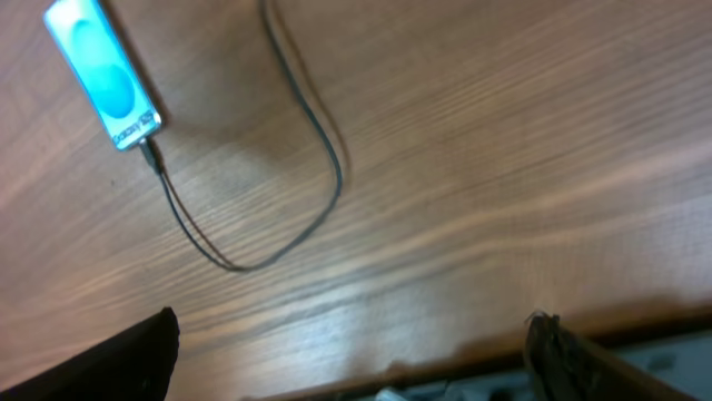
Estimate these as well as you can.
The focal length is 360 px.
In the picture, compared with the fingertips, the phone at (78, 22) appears higher.
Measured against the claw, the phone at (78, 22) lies left.
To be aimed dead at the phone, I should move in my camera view up.
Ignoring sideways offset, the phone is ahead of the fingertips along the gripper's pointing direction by 30cm.
